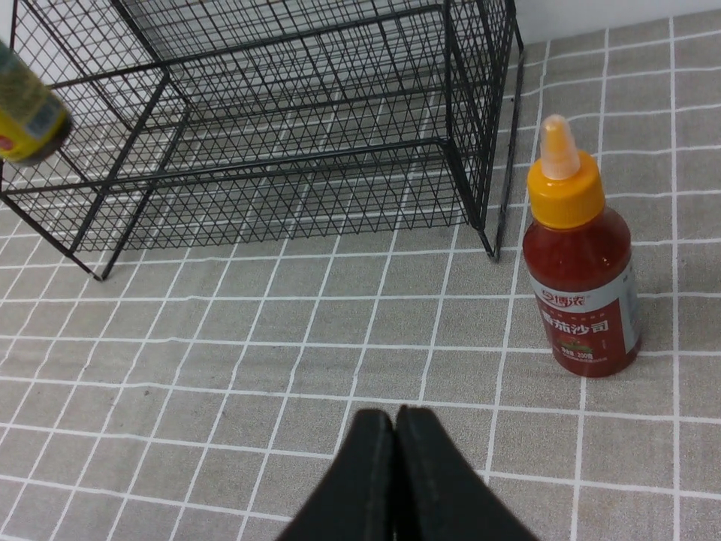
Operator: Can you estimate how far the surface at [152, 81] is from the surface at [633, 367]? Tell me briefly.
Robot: Just about 56.5 centimetres.
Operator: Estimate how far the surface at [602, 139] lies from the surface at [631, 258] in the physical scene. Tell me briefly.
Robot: The distance is about 19.5 centimetres.
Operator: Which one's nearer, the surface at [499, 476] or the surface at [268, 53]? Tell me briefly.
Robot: Pretty sure it's the surface at [499, 476].
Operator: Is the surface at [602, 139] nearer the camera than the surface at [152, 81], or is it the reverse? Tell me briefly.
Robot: It's the surface at [602, 139].
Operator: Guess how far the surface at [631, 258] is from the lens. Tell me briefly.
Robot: It's about 33.2 centimetres away.
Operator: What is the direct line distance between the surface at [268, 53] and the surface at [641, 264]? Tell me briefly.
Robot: Roughly 40.3 centimetres.
